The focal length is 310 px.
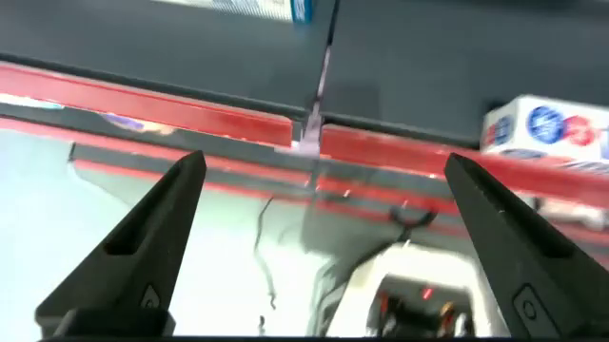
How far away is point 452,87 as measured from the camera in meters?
0.26

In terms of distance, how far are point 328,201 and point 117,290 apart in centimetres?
108.9

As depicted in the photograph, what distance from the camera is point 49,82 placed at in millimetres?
280

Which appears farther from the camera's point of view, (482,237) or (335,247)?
(335,247)

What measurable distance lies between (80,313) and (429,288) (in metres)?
1.01

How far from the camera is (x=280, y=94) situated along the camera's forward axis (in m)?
0.27

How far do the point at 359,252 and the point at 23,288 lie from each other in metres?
1.24

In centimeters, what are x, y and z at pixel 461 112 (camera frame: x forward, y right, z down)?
(26.0, 13.1, -5.2)

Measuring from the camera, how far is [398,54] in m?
0.27

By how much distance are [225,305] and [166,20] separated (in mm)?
1049

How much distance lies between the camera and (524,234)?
0.287ft

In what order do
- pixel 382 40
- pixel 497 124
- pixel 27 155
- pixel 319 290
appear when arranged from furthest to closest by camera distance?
pixel 27 155 > pixel 319 290 > pixel 382 40 > pixel 497 124

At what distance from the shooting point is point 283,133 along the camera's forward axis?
28.0 centimetres

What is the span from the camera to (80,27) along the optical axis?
277 mm

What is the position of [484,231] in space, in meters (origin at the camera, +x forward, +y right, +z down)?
(0.102, 0.059, 0.018)

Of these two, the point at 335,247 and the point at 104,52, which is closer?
the point at 104,52

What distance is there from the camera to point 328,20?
10.84 inches

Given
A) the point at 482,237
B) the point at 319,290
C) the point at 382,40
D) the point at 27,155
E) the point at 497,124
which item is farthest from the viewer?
the point at 27,155

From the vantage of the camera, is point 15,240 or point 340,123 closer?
point 340,123

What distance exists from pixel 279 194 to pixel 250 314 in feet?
1.46

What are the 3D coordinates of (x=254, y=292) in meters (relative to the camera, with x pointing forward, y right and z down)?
(1.123, -0.179, 0.421)

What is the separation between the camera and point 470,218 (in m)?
0.11

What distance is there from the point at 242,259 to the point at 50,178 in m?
0.84
